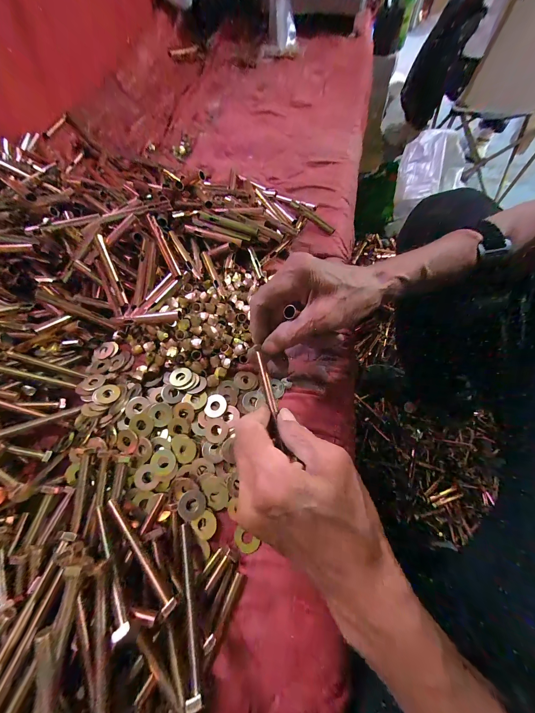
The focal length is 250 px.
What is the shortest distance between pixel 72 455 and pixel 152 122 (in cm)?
86.8

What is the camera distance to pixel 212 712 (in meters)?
0.185

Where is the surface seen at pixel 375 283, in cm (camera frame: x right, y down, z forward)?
(9.5, -6.4, 22.2)

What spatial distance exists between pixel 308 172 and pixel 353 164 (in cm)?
9.9

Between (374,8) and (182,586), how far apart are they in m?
2.557

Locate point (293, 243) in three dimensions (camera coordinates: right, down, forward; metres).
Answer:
(0.041, -0.176, 0.392)

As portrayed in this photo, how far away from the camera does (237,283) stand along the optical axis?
13.27 inches

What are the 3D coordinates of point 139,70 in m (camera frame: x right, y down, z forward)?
(-0.310, -0.693, 0.608)

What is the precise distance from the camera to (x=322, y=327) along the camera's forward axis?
213 millimetres

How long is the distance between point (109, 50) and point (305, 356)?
0.871 m

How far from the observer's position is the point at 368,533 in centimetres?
14.5

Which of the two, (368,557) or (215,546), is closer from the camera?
(368,557)

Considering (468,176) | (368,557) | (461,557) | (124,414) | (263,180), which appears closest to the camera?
(368,557)

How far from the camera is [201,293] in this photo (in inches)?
12.57

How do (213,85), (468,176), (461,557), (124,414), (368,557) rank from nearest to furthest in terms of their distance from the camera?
1. (368,557)
2. (124,414)
3. (461,557)
4. (213,85)
5. (468,176)

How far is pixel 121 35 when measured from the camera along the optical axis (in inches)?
22.61

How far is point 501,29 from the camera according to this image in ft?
2.193

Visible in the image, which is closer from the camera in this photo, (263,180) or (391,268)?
(391,268)

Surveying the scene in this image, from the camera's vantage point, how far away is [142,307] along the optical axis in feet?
1.012

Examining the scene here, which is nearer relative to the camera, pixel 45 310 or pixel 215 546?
pixel 215 546

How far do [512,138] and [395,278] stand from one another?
1402mm

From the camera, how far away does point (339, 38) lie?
0.696m

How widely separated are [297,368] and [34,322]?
32.8cm
